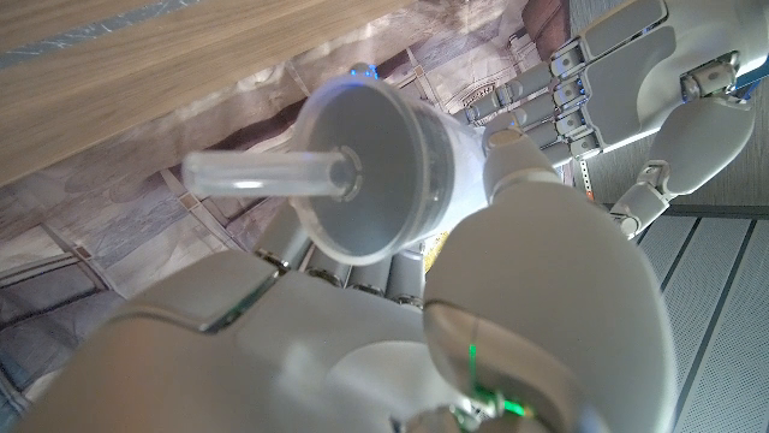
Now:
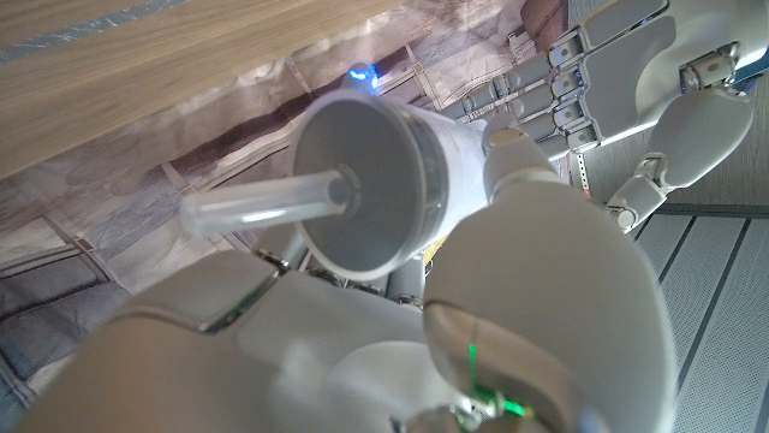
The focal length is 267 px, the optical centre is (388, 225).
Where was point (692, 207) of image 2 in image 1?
[697, 208]
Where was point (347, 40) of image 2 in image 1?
[348, 44]
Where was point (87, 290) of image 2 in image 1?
[85, 299]
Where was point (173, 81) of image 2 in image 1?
[172, 86]
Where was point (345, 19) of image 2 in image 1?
[346, 23]
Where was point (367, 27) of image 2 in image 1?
[367, 30]
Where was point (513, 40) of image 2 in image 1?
[515, 42]
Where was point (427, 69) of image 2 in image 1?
[428, 71]
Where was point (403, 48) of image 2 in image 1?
[403, 52]
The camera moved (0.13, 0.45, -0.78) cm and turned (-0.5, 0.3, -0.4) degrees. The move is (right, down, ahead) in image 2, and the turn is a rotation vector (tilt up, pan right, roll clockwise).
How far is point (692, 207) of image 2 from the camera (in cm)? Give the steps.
Same point in image 1: (697, 208)
Lens distortion: small
Without the rotation = (697, 208) rotated by (0.5, -0.3, 0.4) degrees = (694, 208)
Disparity in x = 694 − 692 = 2 px, too small to triangulate
Depth by eye ≈ 168.5 cm
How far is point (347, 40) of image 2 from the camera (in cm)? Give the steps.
Same point in image 1: (348, 44)
Lens distortion: small, but non-square pixels can throw off triangulation
Depth by eye ≈ 60.7 cm
